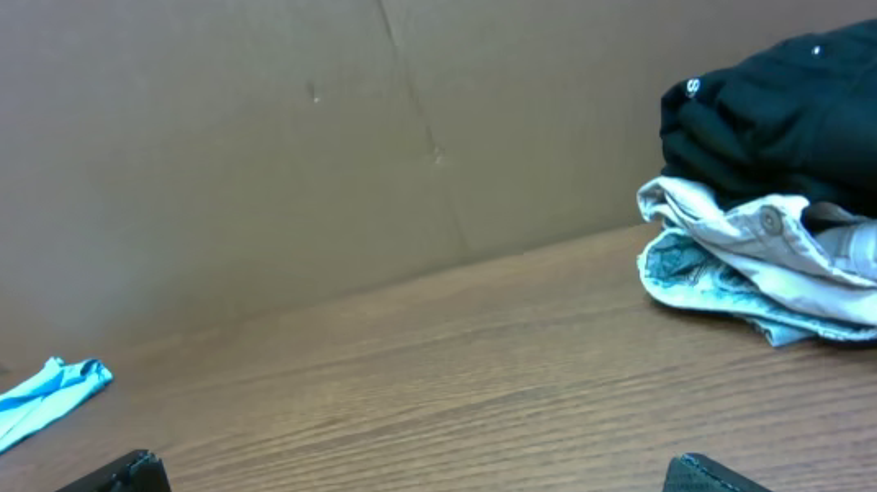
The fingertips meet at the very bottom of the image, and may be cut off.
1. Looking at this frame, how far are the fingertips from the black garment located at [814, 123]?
around 341 mm
